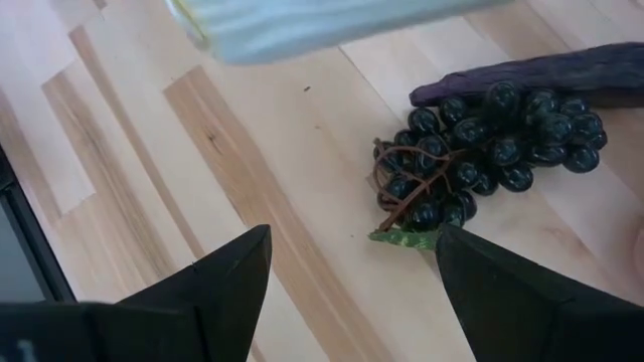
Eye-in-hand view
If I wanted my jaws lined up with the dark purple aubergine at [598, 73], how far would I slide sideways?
14.8 cm to the right

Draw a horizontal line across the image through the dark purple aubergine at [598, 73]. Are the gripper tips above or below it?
below

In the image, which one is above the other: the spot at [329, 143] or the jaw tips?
the spot at [329, 143]

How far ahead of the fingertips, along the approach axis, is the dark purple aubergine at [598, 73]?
10.1 cm

